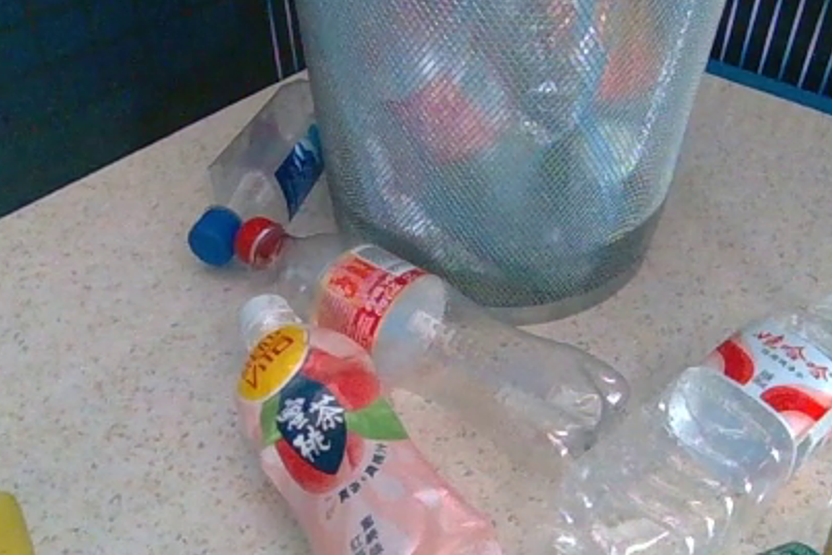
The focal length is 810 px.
If the blue-capped bottle at column 269, row 176 and the red-labelled bottle at column 432, row 333 swapped places, would the blue-capped bottle at column 269, row 176 end up farther left in the picture?

no

After rotating the photo 90 degrees counterclockwise, is the blue-capped bottle at column 269, row 176 higher or lower than the red-labelled bottle at column 432, row 333?

lower

